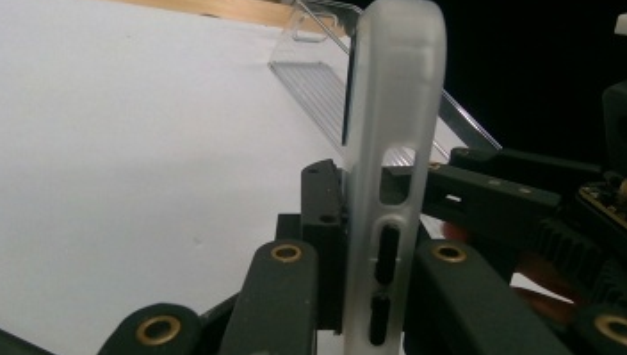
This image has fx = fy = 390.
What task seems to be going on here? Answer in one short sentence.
A gripper is holding what looks like a phone in a translucent case above a white surface.
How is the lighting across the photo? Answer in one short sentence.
The white surface on the left is lit fairly evenly, while the upper right is very dark.
Say the depth of the case at [392, 107]. Measure in cm.
7.2
From the spot at pixel [25, 329], how far is the case at [392, 107]? Measure in cm.
17.6
Which is the far one, the spot at pixel [366, 127] or the spot at pixel [100, 298]?
spot at pixel [100, 298]
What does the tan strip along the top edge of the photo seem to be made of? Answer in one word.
Wood
distance from camera to the spot at pixel [209, 70]? Measure in cm.
34.5
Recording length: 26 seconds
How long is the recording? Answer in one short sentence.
The recording is 26 seconds long.
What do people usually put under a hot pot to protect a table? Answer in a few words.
A trivet or heat-resistant mat
